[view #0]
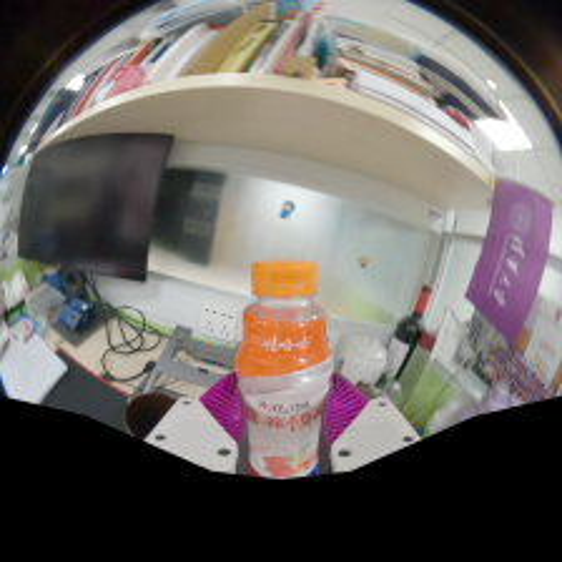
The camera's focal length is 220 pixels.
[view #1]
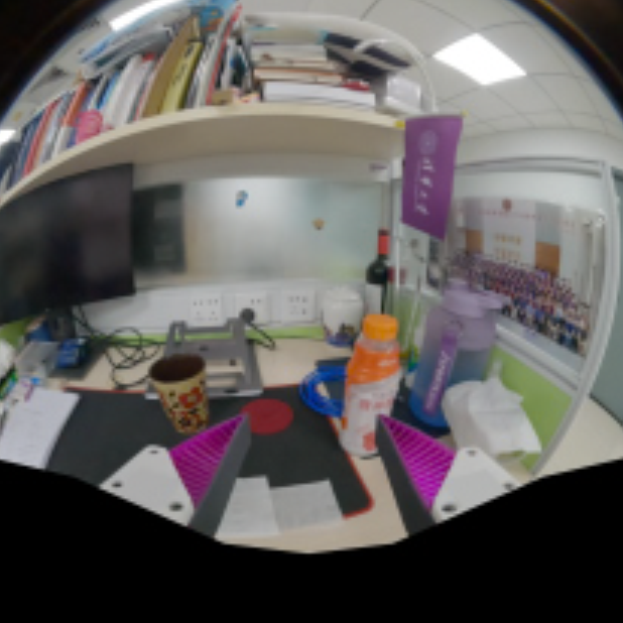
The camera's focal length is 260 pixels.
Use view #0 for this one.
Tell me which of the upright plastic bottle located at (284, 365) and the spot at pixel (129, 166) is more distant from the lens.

The spot at pixel (129, 166).

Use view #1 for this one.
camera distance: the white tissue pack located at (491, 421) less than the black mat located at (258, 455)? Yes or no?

Yes.

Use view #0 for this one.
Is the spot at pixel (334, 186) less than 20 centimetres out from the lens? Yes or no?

No.

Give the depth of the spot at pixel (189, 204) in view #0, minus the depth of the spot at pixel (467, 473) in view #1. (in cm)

37.5 centimetres.

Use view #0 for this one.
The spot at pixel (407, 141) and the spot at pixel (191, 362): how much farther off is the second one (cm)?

15.6 centimetres.

